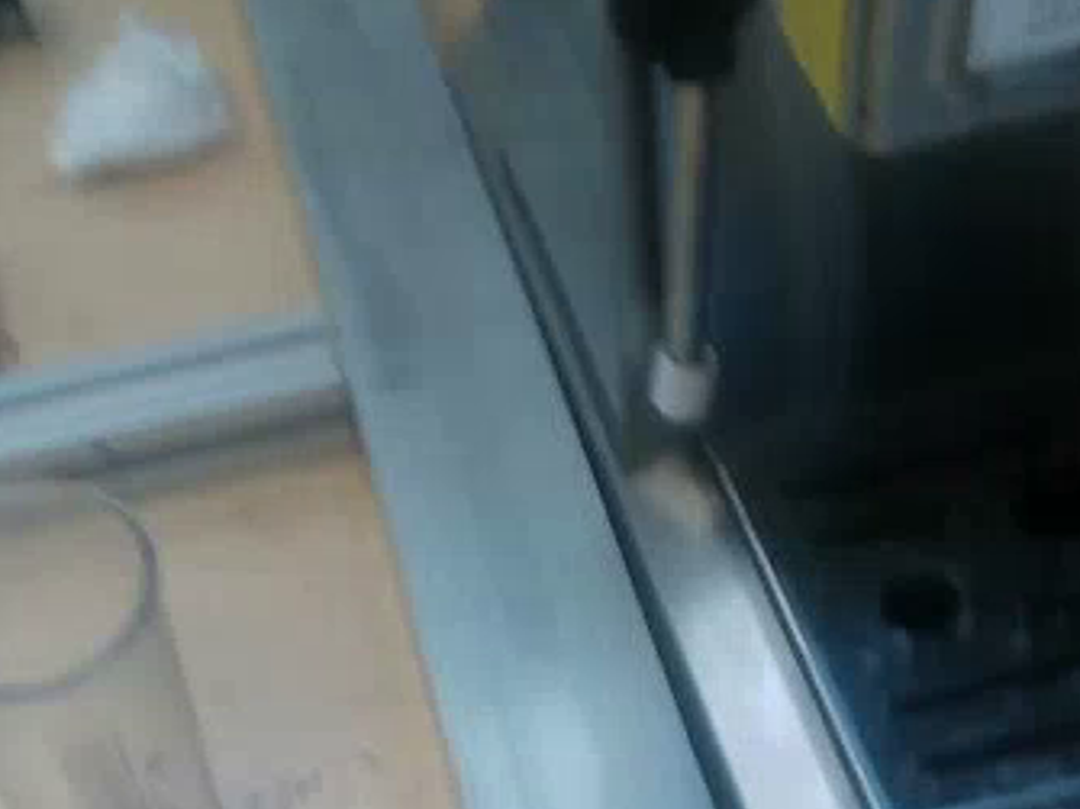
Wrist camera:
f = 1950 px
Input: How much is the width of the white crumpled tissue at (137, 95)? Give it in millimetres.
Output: 43 mm wide.
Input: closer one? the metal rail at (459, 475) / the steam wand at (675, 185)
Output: The steam wand.
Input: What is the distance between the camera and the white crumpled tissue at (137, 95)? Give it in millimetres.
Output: Looks like 606 mm.
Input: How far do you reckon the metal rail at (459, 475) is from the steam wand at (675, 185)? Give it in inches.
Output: ~4.0 in
